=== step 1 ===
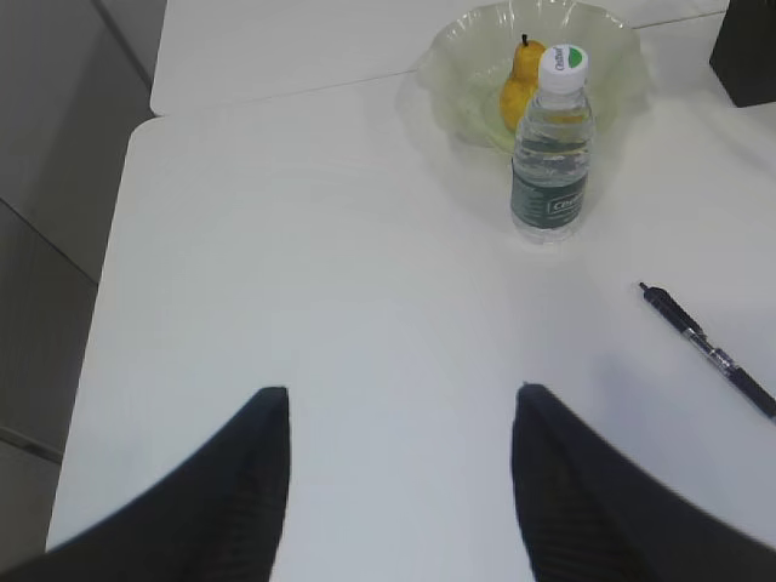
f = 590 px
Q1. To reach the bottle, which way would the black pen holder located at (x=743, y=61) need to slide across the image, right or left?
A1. Left

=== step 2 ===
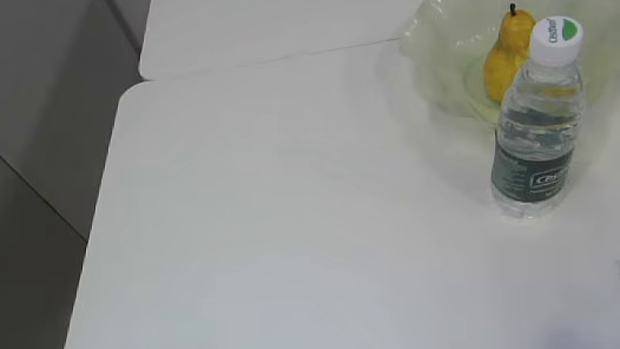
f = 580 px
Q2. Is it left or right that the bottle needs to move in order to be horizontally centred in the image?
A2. Left

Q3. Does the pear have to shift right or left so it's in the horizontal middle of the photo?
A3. Left

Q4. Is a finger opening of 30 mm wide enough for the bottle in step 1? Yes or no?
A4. No

